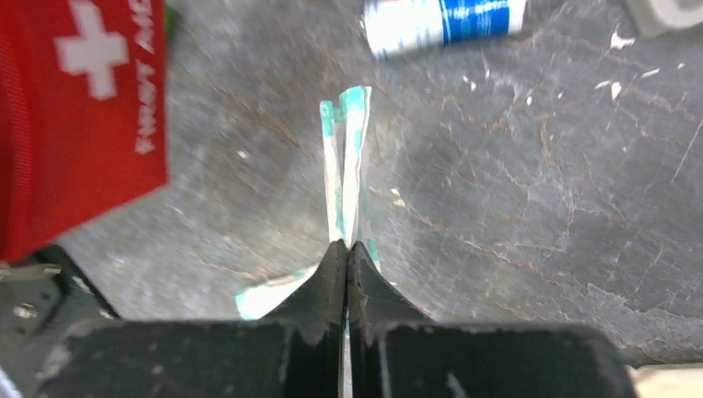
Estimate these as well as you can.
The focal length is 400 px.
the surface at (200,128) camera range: 28cm
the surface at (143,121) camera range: 19cm
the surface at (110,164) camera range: 19cm
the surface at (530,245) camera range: 22cm
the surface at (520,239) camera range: 22cm
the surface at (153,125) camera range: 20cm
